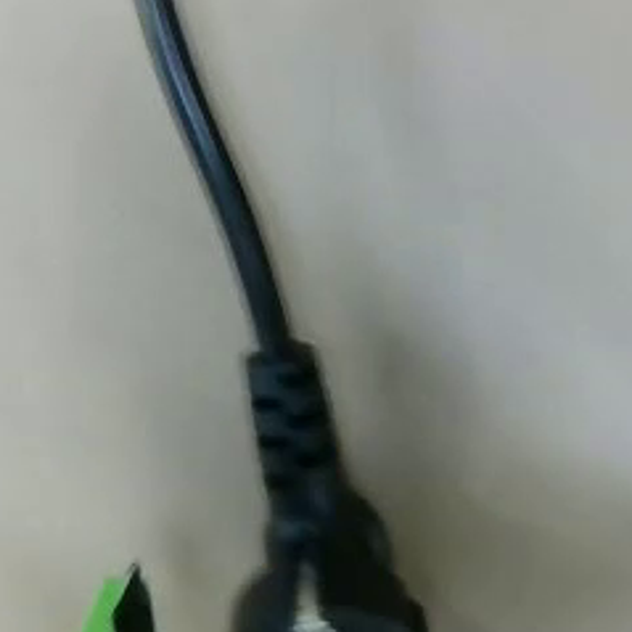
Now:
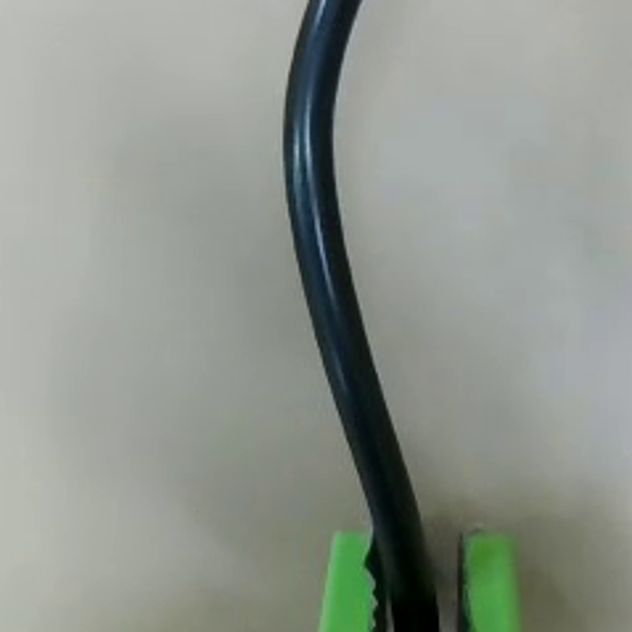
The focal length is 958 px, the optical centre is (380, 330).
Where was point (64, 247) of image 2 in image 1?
[23, 90]
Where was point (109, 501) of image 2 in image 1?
[60, 303]
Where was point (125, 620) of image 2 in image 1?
[75, 413]
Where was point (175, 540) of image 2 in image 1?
[117, 334]
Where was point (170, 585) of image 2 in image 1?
[113, 377]
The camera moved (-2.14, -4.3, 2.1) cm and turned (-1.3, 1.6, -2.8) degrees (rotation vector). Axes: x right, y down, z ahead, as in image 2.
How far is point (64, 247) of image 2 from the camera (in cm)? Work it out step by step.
Match in image 1: (23, 90)
Lens distortion: too large to triangulate
Estimated depth ≈ 16.1 cm
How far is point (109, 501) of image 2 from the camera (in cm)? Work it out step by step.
Match in image 1: (60, 303)
Lens distortion: too large to triangulate
Estimated depth ≈ 16.3 cm
